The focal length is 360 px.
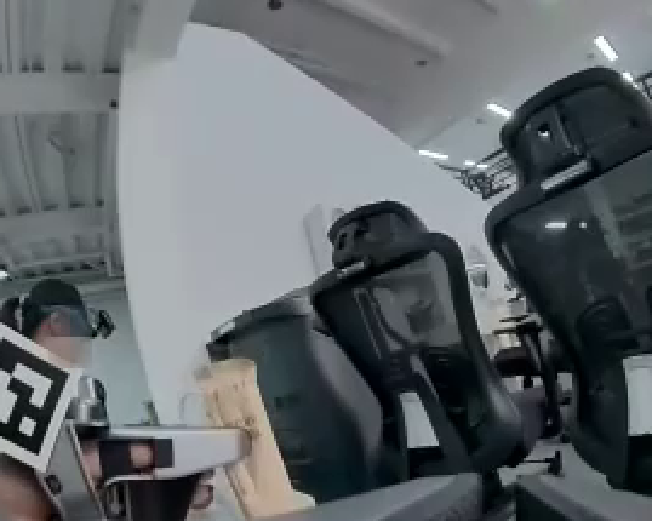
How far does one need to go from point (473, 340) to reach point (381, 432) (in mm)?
470

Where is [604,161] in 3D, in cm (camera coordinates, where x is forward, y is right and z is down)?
(46.7, 42.6, -17.9)

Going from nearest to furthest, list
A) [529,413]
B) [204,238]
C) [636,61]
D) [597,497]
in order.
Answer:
[597,497], [529,413], [204,238], [636,61]

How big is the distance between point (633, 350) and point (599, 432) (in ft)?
0.764

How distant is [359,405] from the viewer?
1.191 meters

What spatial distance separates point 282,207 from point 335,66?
15.043 ft

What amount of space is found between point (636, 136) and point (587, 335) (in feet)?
1.389

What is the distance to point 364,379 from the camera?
42.68 inches

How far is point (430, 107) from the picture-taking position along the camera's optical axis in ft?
21.208

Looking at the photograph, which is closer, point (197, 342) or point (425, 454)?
point (425, 454)

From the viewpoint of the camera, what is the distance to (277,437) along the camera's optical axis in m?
1.283

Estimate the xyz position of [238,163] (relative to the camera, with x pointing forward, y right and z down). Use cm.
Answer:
(289.9, -65.9, -70.4)

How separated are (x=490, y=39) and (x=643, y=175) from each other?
20.853ft

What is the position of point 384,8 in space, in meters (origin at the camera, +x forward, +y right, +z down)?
(5.377, 0.588, -3.955)

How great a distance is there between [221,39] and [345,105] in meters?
1.351

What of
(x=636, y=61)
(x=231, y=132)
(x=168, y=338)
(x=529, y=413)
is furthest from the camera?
(x=636, y=61)

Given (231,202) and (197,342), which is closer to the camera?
(197,342)

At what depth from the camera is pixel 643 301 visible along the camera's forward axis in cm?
49.1

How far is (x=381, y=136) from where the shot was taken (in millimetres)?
4010

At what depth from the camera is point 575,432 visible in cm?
61.6

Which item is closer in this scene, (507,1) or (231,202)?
(231,202)

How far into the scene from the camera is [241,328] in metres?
1.419

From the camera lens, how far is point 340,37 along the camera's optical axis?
19.160ft
